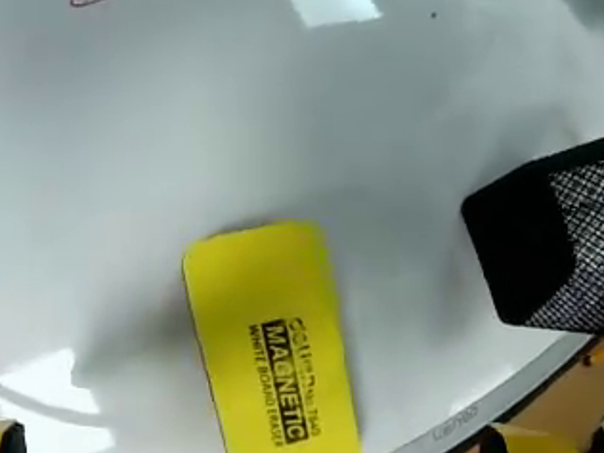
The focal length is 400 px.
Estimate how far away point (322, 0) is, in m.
0.175
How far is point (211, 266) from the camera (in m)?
0.133
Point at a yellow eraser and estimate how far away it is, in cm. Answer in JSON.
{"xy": [262, 295], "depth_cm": 13.4}
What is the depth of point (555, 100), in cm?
19.9
